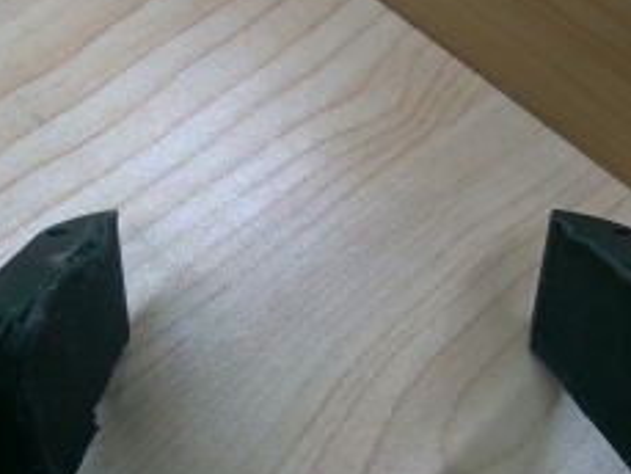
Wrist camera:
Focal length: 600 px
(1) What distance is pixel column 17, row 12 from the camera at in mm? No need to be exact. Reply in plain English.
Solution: I'd say 134mm.
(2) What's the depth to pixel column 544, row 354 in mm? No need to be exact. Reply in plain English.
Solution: I'd say 99mm.
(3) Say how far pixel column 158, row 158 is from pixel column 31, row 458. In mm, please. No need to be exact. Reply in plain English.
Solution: That's roughly 67mm.
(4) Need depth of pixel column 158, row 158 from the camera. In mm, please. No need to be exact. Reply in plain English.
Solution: It's about 117mm away.
